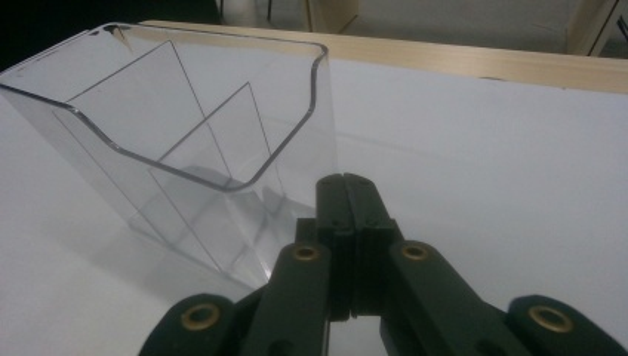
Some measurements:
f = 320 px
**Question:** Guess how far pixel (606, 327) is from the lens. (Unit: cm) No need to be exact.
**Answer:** 13 cm

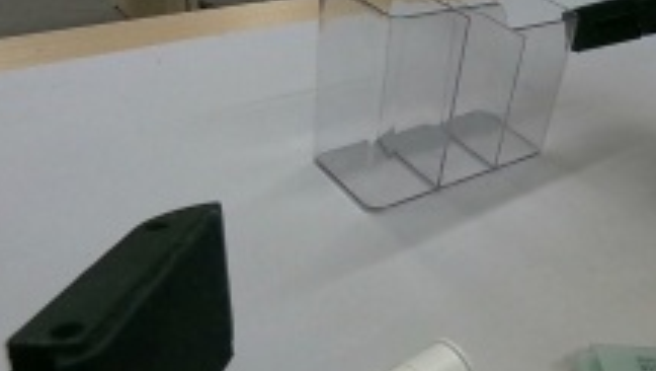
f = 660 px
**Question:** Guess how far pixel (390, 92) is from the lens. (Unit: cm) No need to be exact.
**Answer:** 29 cm

